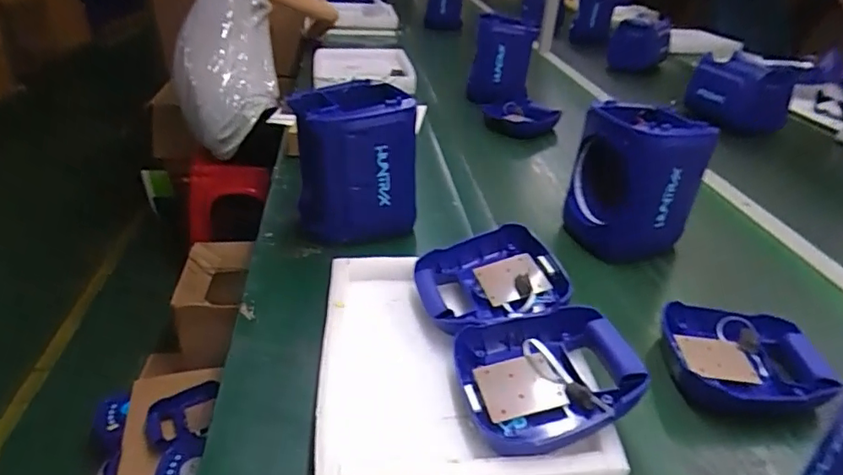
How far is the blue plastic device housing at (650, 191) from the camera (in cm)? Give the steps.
Endpoints: (661, 107), (610, 263)
True span ≈ 27.4 cm
Span in the image = √((661 - 610)² + (263 - 107)²) = 164 px
Focal length ≈ 560 px
Distance = focal length · true span / span in the image = 560 · 27.4 / 164 = 93.6 cm
